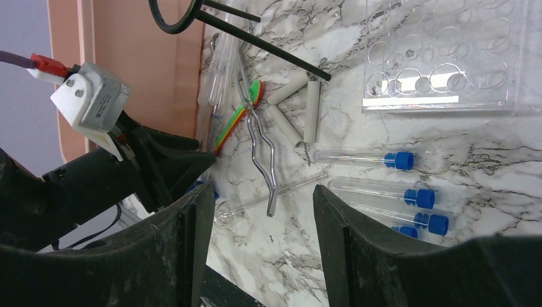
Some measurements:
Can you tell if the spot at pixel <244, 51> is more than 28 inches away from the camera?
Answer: Nope
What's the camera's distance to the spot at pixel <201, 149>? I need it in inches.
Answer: Depth: 16.1 inches.
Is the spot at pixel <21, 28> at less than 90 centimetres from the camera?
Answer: Yep
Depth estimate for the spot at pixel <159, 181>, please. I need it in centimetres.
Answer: The depth is 27.6 centimetres.
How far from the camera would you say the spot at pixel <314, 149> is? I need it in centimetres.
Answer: 26.0 centimetres or so.
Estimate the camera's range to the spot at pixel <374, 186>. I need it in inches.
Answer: 8.6 inches.
